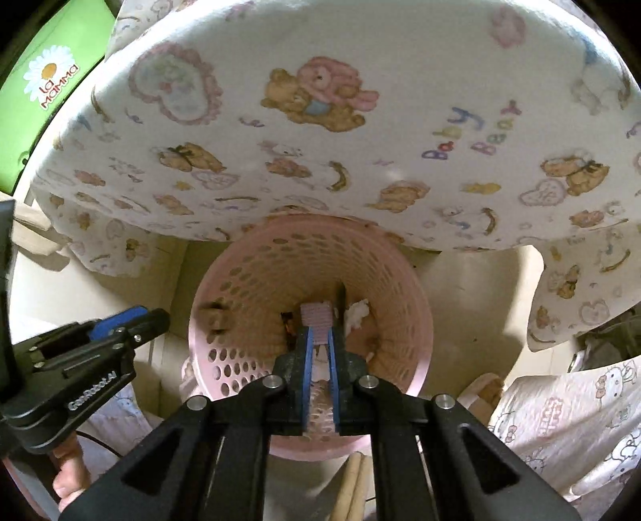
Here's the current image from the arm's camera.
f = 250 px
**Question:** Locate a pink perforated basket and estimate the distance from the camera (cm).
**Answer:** (248, 281), 29.4 centimetres

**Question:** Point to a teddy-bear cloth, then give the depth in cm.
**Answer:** (340, 140), 7.5 centimetres

